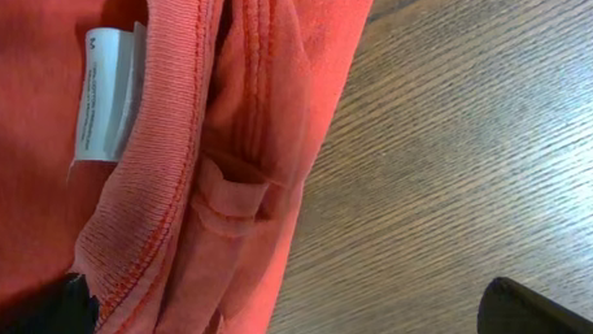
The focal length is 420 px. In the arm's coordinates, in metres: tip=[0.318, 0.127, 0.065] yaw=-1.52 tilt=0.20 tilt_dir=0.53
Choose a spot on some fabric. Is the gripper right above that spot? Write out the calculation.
Fabric: pixel (169, 222)
Going straight down, the gripper lands at: (304, 183)
Error right in the image ≈ -0.029 m
Error up in the image ≈ 0.013 m (as if seen from straight overhead; perspective puts the point's pixel below the landing spot)
Image right, in the arm's axes = (cos(yaw), sin(yaw)) = (cos(-1.52), sin(-1.52)) = (0.051, -0.999)
Image up, in the arm's axes = (-sin(yaw), cos(yaw)) = (0.999, 0.051)
Move = error right × image right + error up × image up = -0.029 × (0.051, -0.999) + 0.013 × (0.999, 0.051) = (0.012, 0.030) m
New position = tip + move = (0.318, 0.127) + (0.012, 0.030) = (0.330, 0.157) m
Distance to move = √(0.012² + 0.030²) = 0.032 m
Lined up (within 0.02 m)? 0.032 ≥ 0.02, so no
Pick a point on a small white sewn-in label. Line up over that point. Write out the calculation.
Small white sewn-in label: pixel (114, 47)
Going straight down, the gripper lands at: (304, 183)
Error right in the image ≈ -0.044 m
Error up in the image ≈ 0.054 m
Image right, in the arm's axes = (cos(yaw), sin(yaw)) = (cos(-1.52), sin(-1.52)) = (0.051, -0.999)
Image up, in the arm's axes = (-sin(yaw), cos(yaw)) = (0.999, 0.051)
Move = error right × image right + error up × image up = -0.044 × (0.051, -0.999) + 0.054 × (0.999, 0.051) = (0.052, 0.047) m
New position = tip + move = (0.318, 0.127) + (0.052, 0.047) = (0.370, 0.174) m
Distance to move = √(0.052² + 0.047²) = 0.070 m
Lined up already (within 0.02 m)? 0.070 ≥ 0.02, so no
